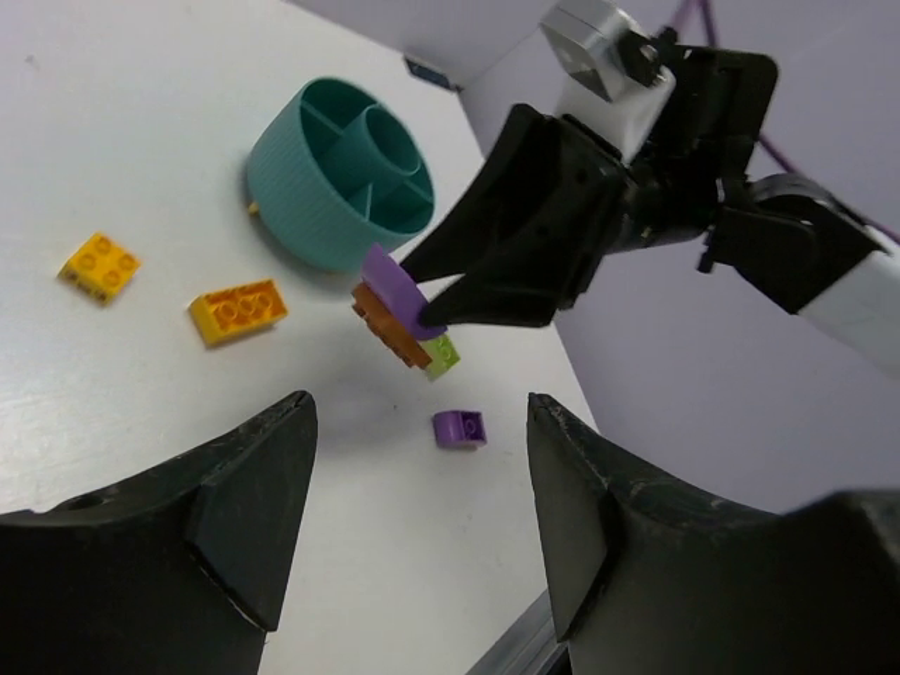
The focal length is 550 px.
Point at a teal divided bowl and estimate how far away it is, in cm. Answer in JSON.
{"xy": [342, 169], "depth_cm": 44.2}
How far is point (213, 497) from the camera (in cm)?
8.4
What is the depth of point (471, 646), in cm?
47.1
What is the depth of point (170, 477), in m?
0.09
